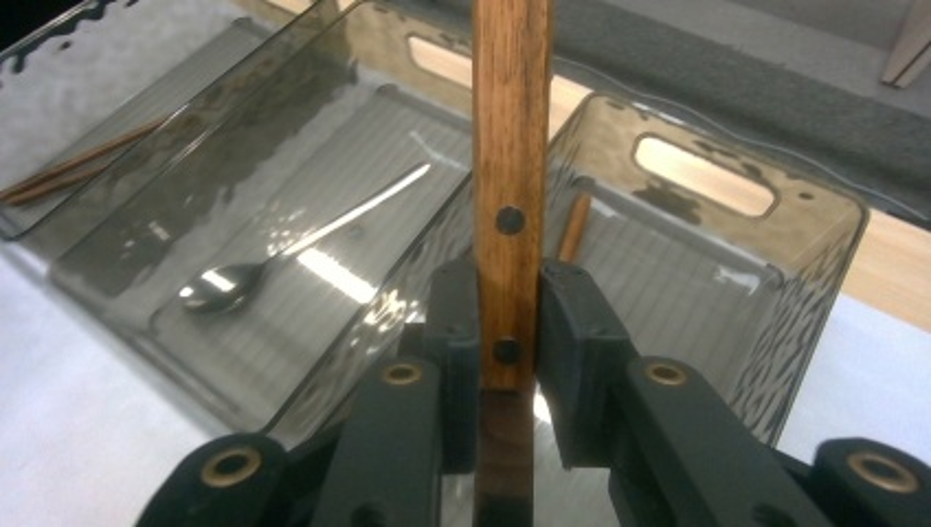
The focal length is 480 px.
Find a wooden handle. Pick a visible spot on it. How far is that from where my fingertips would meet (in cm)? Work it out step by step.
Where the fingertips would meet: pixel (502, 291), depth: about 11.2 cm
Wooden handle: pixel (512, 23), depth: about 7.4 cm
Forward = object depth - fingertip depth = 7.4 - 11.2 = -3.8 cm
Right of the fingertips: about -0.1 cm
Down from the fingertips: about -4.4 cm
Total distance = sqrt(forward^2 + right^2 + down^2) = sqrt((-3.8)^2 + (-0.1)^2 + (-4.4)^2) = 5.8 cm
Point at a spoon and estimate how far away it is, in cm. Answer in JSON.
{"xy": [218, 290], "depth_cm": 29.8}
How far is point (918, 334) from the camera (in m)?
0.28
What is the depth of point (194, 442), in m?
0.27
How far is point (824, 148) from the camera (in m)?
1.24
